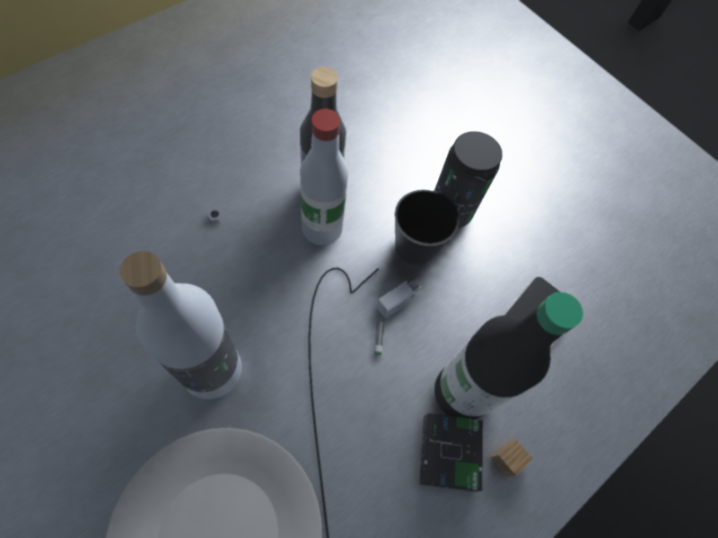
Prompt: Tell me the distance from the camera to the cup seen at (424, 224). I need it in cm.
Response: The distance from the camera to the cup seen at (424, 224) is 75.8cm.

Prompt: How far is the cup seen at (424, 224) located from the battery seen at (379, 338) in cm?
Response: The cup seen at (424, 224) and the battery seen at (379, 338) are 18.7cm apart.

Prompt: Can you tell if the battery seen at (379, 338) is more than 40cm away from the camera? Answer yes or no.
Response: yes

Prompt: Does the jar seen at (469, 172) lie beyond 30cm of the camera? Answer yes or no.
Response: yes

Prompt: What is the Euclidean distance between the point at (410, 303) and the jar seen at (469, 172) in cm?
Response: As the crow flies, the point at (410, 303) to the jar seen at (469, 172) is 19.5cm.

Prompt: Find the distance between the point at (417, 160) and the camera. I need it in cm.
Response: In camera coordinates, the point at (417, 160) has a depth of 82.7cm.

Prompt: So how far away from us is the point at (232, 497) in this picture in cm?
Response: The point at (232, 497) sits 59.4cm from the camera.

Prompt: The point at (442, 140) is how far from the camera in cm?
Response: The estimated depth of the point at (442, 140) from the camera is 84.8cm.

